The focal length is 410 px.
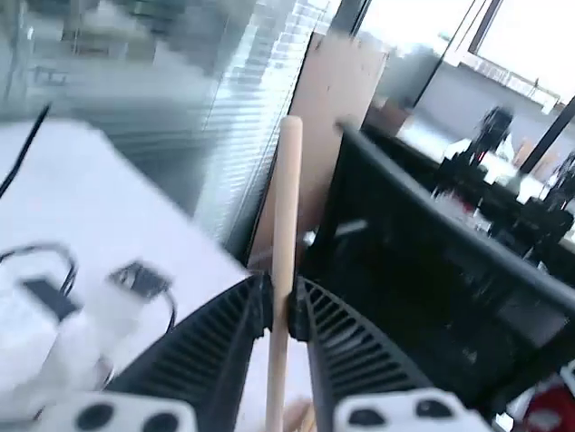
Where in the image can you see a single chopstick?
(288, 199)

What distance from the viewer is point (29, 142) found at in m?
0.63

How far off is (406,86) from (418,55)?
0.13m

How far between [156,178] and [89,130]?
31.3 centimetres

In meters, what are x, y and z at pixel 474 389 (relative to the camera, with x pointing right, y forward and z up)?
(0.317, 0.686, -0.294)

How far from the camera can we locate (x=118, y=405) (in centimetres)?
7.5

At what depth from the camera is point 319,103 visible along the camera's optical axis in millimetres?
1182

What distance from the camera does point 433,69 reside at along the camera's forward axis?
183.1cm

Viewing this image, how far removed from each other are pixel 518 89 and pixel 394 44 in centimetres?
60.0

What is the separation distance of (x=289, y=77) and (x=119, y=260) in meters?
0.82

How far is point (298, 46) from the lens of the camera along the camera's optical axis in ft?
3.65

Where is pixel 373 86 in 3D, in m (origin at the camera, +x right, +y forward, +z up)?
(0.286, 1.360, 0.431)

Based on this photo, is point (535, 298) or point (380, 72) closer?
point (535, 298)

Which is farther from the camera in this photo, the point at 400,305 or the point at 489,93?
the point at 489,93

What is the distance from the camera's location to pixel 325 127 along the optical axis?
1.26 m

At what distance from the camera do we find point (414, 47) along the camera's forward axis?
159.9cm

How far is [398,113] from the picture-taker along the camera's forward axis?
1555 mm

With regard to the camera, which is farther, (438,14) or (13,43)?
(438,14)
